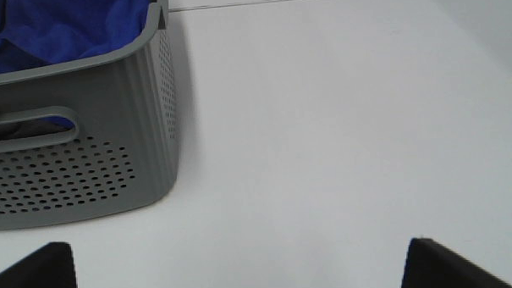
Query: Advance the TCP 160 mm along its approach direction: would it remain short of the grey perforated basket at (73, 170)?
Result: yes
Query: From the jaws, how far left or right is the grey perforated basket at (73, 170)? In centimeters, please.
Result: left 14.0 cm
